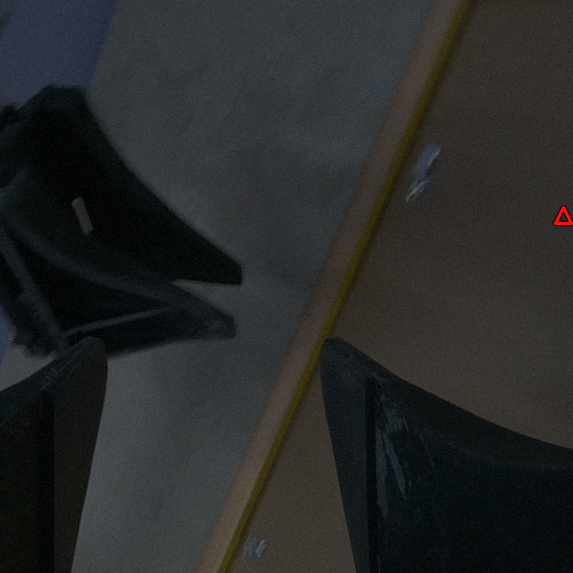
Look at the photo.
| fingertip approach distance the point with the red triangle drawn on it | 7 cm |
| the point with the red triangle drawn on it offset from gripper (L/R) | right by 13 cm |
